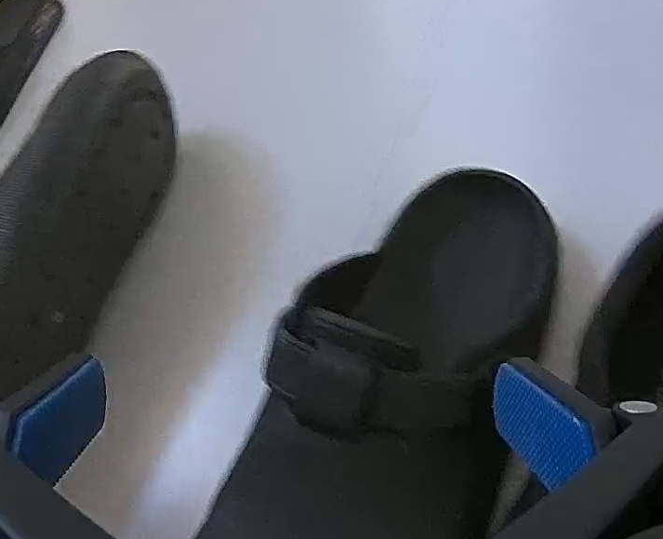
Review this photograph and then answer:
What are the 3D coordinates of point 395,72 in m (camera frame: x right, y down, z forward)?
(0.046, -0.138, 0.464)

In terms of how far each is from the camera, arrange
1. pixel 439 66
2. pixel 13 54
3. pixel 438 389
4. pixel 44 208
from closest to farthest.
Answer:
1. pixel 438 389
2. pixel 44 208
3. pixel 439 66
4. pixel 13 54

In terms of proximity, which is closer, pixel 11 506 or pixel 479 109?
pixel 11 506

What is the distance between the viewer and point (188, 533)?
325mm

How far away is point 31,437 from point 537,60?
16.96 inches

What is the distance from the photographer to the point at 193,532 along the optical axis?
0.32 meters

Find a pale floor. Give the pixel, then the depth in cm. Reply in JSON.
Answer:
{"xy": [407, 20], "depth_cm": 49.1}

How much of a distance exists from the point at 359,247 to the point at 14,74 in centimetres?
36.8

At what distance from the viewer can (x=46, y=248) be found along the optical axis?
0.32 meters

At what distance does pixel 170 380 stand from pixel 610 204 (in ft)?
0.89

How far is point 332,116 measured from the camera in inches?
17.84

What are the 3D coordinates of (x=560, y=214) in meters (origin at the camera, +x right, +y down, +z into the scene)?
(0.132, -0.030, 0.376)

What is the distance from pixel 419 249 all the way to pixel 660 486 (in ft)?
0.89

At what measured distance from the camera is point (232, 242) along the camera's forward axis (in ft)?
1.36

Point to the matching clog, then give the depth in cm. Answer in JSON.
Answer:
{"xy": [407, 316], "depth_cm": 32.9}

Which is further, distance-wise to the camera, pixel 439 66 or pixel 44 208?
pixel 439 66

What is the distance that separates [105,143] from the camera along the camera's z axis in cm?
34.9

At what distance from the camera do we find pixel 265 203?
1.396ft

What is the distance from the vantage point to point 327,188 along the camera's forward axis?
421 mm
